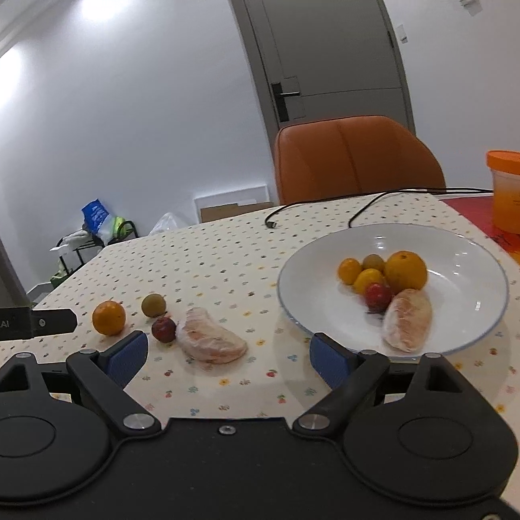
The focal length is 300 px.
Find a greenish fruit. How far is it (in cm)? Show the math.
Pixel: (153, 305)
Edges: (141, 309), (165, 301)
Size in pixels = √((165 - 141)² + (309 - 301)²) = 25 px
Physical size ≈ 2.9 cm
Depth = focal length × physical size / size in pixels = 300 × 2.9 / 25 = 34.8 cm
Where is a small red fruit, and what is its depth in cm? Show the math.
Pixel: (163, 329)
Edges: (155, 320), (174, 339)
Size in pixels = √((174 - 155)² + (339 - 320)²) = 27 px
Physical size ≈ 2.6 cm
Depth = focal length × physical size / size in pixels = 300 × 2.6 / 27 = 28.9 cm
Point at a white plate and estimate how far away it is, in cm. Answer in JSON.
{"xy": [459, 320], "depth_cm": 18.3}
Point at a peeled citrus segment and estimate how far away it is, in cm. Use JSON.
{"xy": [212, 338], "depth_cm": 24.2}
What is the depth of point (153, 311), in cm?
32.0
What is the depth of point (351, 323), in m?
0.23
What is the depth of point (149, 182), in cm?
184.2
